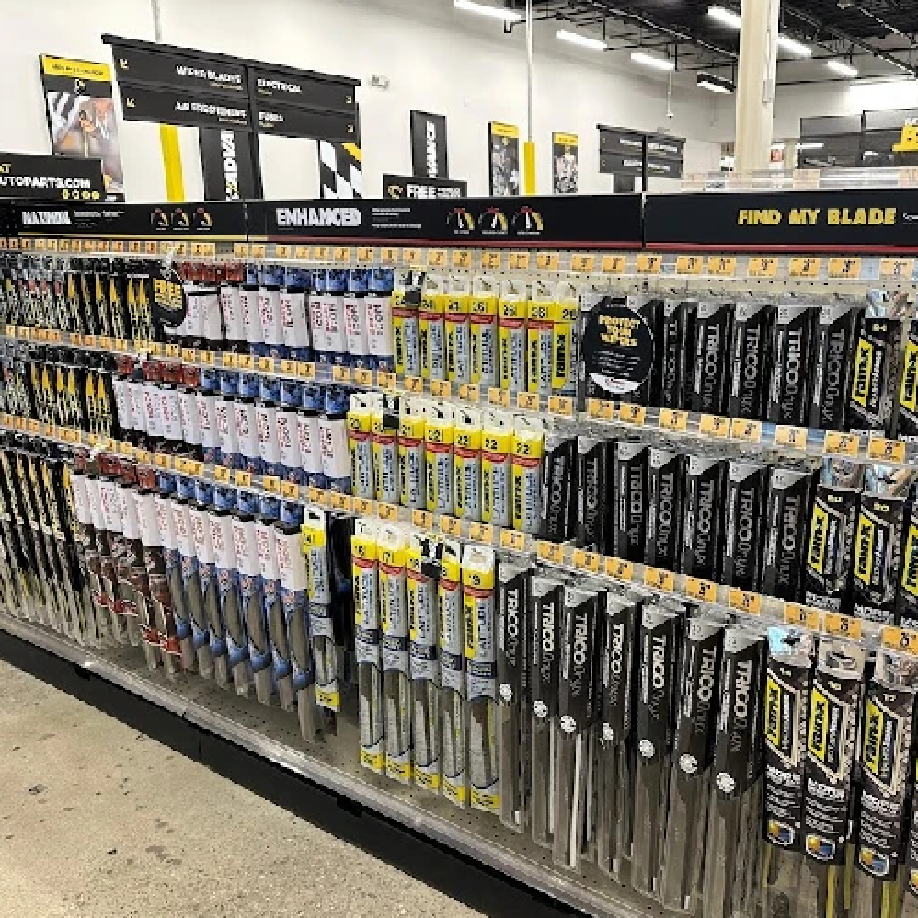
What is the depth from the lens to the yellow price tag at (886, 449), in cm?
177.3
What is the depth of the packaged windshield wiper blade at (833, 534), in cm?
189.8
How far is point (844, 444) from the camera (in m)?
1.823
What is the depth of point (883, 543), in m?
1.842
